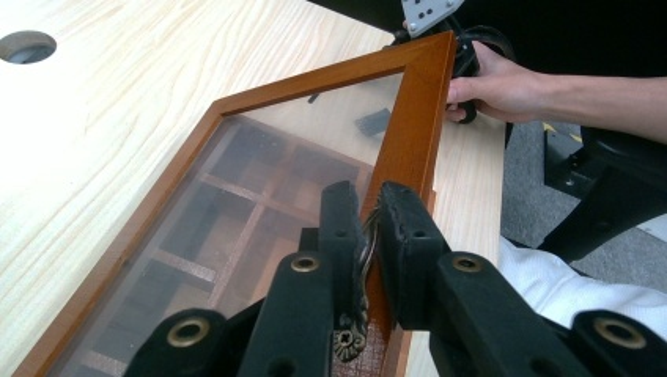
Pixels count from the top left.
viewer distance to the surface at x=287, y=214 - 20.4 cm
viewer distance to the surface at x=298, y=106 - 25.6 cm
viewer distance to the surface at x=606, y=189 - 42.8 cm
viewer distance to the surface at x=414, y=93 - 18.4 cm
viewer distance to the surface at x=25, y=140 - 29.3 cm
viewer distance to the surface at x=568, y=192 - 137.3 cm
the surface at x=107, y=22 distance from lens - 38.3 cm
